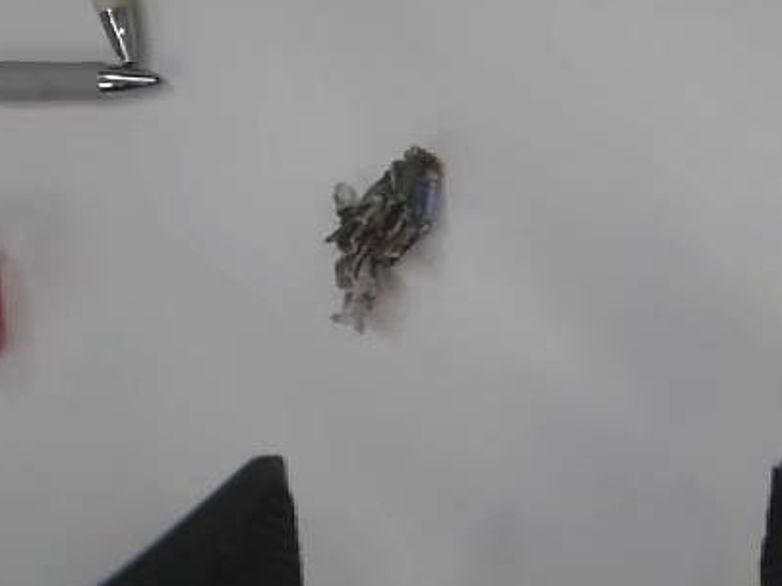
**How far past the fingertips, in the pointing direction, is the grey paper scrap in centimeters? Leave out the unit.**
15.4

**On which side, left or right, of the fingers is the grey paper scrap?**
left

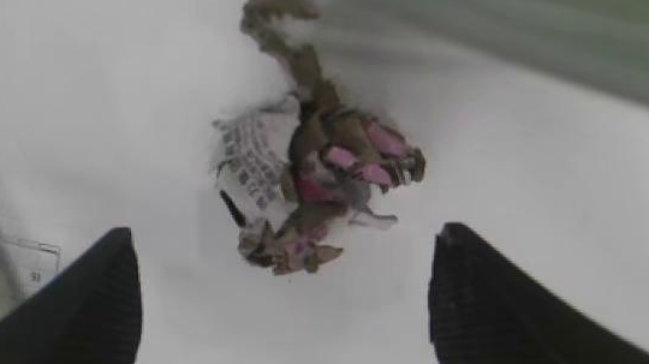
**How far past the fingertips, in the pointing direction, is the pinkish paper at <315, 171> in centimeters? Leave out the unit.**
1.4

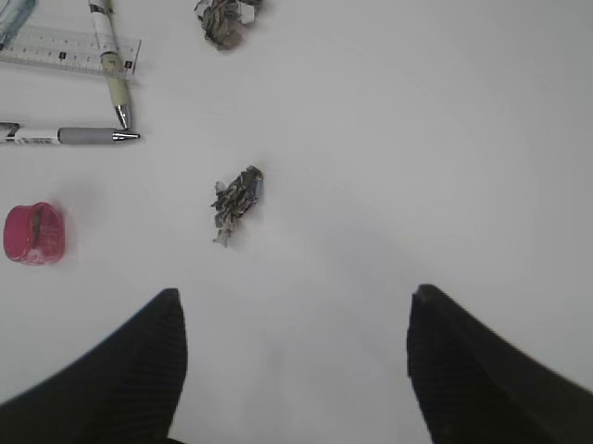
**How far past the fingertips, in the pointing direction, is the grey paper scrap in centimeters? Leave out the unit.**
17.0

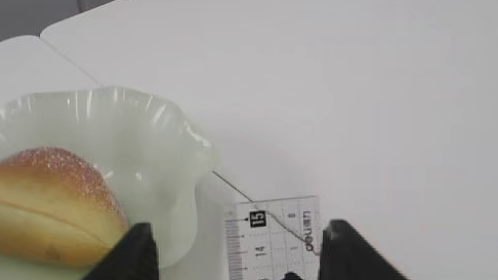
**How far past the fingertips, in the pointing direction, is the plate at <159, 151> in centimeters? Leave out the unit.**
22.5

